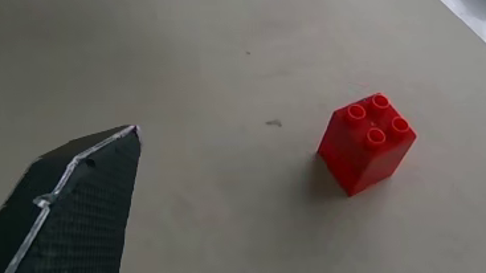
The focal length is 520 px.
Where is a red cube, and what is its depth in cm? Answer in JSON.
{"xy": [368, 138], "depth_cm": 22.9}
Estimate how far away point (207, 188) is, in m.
0.242
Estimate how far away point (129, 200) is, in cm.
9.5
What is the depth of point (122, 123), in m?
0.257
